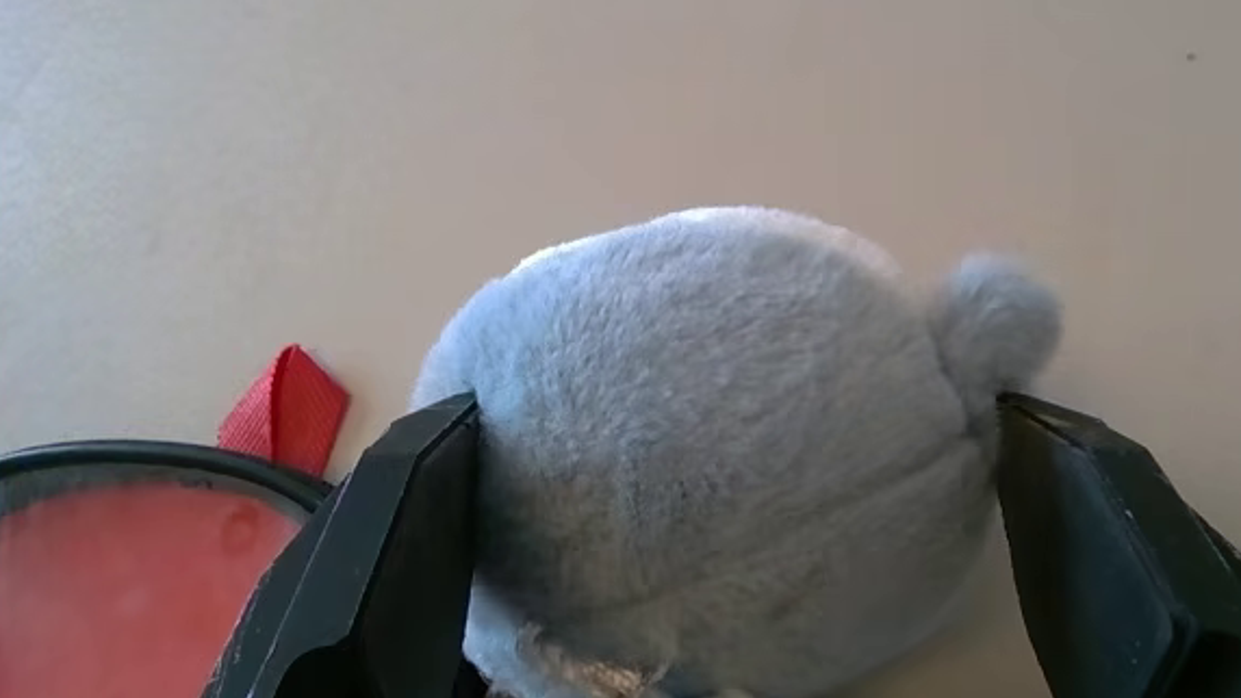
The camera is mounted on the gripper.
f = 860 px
<question>I'm wondering whether the plush toy at [706, 443] is less wide than 20 cm. Write 1 for yes and 0 for no.</question>
<answer>1</answer>
<question>I want to know how far the plush toy at [706, 443] is from the camera. I need it in centimeters. A rough figure will do.</question>
<answer>12 cm</answer>
